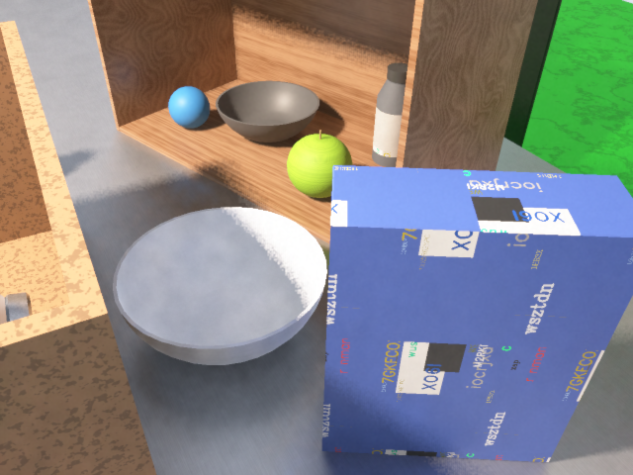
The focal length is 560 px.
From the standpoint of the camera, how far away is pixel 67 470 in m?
0.264

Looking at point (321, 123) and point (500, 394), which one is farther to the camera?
point (321, 123)

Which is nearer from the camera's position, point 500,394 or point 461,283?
point 461,283

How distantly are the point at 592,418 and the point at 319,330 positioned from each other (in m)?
0.233

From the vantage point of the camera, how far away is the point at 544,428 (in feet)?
1.272

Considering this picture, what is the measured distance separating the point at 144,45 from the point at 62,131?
0.558 ft

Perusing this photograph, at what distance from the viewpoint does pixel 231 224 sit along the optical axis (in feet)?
1.834

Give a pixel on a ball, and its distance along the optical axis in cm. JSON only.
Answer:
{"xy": [189, 107], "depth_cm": 75.9}

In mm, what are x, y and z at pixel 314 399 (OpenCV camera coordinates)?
(-2, 130, 454)

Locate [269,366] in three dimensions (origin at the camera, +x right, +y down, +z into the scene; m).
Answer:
(-0.040, 0.110, 0.479)

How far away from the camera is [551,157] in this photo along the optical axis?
2.479 meters

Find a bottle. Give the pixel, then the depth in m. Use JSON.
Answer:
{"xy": [389, 116], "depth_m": 0.681}

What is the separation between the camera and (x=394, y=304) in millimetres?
320

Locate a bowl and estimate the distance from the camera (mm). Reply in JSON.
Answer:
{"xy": [267, 110], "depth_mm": 824}

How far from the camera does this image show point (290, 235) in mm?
542

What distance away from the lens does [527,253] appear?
0.293 metres

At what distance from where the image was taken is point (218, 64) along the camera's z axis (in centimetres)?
89.2

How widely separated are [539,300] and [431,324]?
61 mm

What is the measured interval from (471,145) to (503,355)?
311 mm

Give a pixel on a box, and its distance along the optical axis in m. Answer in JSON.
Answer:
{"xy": [469, 307], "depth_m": 0.319}

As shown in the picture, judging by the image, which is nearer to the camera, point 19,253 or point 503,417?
point 503,417
